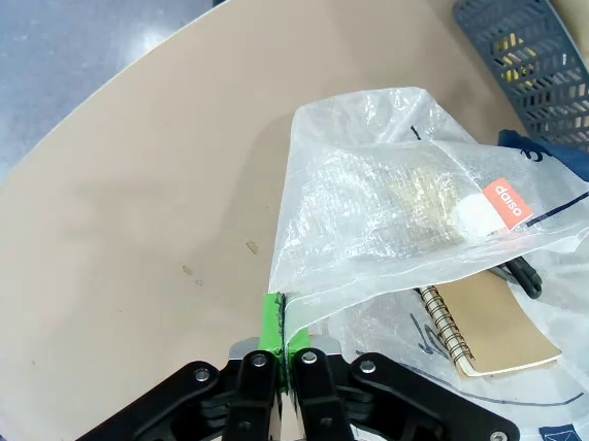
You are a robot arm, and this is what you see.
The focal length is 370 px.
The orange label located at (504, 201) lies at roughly 21.0 centimetres from the camera.
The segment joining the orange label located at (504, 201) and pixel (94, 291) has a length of 32.8 centimetres.
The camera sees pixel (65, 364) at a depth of 29.0 centimetres.
